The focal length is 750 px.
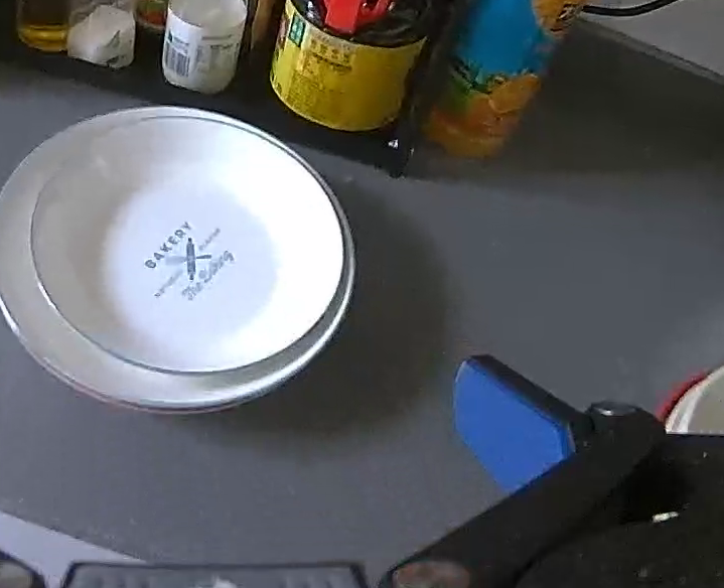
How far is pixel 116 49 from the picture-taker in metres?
0.493

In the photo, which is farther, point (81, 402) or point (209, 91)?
point (209, 91)

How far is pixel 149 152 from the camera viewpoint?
45.2cm

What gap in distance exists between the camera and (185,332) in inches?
15.86

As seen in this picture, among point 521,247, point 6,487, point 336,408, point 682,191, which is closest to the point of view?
point 6,487

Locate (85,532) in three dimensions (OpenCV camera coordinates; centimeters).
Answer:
(-13.4, 12.5, 34.8)

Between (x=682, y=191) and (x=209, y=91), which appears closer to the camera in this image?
(x=209, y=91)

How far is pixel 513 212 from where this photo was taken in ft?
1.832

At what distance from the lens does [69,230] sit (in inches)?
16.04

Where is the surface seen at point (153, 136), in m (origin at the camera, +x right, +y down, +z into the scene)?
(-0.130, -0.099, 0.450)

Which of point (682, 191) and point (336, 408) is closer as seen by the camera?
point (336, 408)

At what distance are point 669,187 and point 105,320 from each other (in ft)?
1.635

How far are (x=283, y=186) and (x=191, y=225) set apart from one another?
0.063m

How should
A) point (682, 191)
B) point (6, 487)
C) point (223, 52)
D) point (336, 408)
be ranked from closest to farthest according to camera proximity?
point (6, 487) < point (336, 408) < point (223, 52) < point (682, 191)

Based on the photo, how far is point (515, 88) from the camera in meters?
0.512

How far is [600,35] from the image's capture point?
0.658 meters

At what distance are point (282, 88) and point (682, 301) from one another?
1.160ft

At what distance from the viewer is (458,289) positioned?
50.2 centimetres

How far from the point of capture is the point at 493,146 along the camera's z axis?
1.860 ft

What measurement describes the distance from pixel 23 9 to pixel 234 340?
297 mm

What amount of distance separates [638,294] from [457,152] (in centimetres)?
18.0

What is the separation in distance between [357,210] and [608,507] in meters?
0.441

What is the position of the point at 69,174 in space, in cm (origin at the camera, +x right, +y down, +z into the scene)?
(-17.4, -7.0, 41.9)
